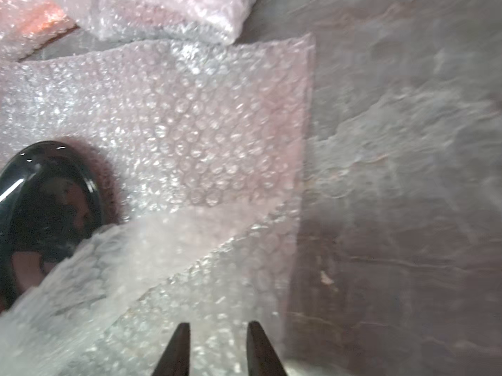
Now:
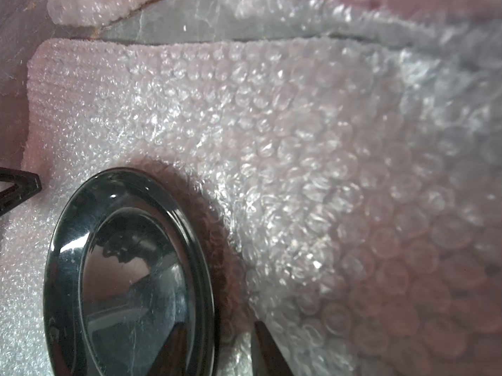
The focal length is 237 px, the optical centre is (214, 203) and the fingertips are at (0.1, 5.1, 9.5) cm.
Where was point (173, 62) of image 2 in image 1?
[61, 69]
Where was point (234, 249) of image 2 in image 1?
[116, 172]
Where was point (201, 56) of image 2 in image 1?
[79, 63]
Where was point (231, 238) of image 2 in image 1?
[113, 168]
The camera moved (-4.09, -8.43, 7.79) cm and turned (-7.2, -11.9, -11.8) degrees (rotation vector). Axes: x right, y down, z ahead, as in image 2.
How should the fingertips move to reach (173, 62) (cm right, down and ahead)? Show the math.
Match in image 1: (61, 69)
Lens distortion: small, but non-square pixels can throw off triangulation
Estimated depth ≈ 15.2 cm
Right of the camera ≈ -2.6 cm
Down from the camera ≈ -8.5 cm
From the fingertips = (right, down, depth) − fingertips = (-2.6, -8.5, 15.2) − (0.1, 5.1, 9.5) = (-2.7, -13.6, 5.7) cm
Between the fingers? no
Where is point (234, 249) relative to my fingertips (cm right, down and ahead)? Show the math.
Match in image 1: (116, 172)
Lens distortion: small
Corrected for the turn = (116, 172) rotated by (7.2, 11.9, 11.8) degrees = (179, 130)
Disparity in y = 130 − 249 = -119 px
Pixels from centre = 130 − 203 = -73 px
Depth = (focal length × move down − pixels from centre × move ahead) / disparity = (237 × (-8.43) − (-73) × 7.79) / (-119) = (-1997.91 − (-568.67)) / (-119) = -1429.24 / (-119) = 12.0 cm
Right of the camera = (x − centre x) × depth / focal length = (234 − 214) × 12.0 / 237 = 1.0 cm
Down from the camera = (y − centre y) × depth / focal length = (249 − 203) × 12.0 / 237 = 2.3 cm
From the fingertips = (right, down, depth) − fingertips = (1.0, 2.3, 12.0) − (0.1, 5.1, 9.5) = (0.9, -2.8, 2.5) cm
Between the fingers? no
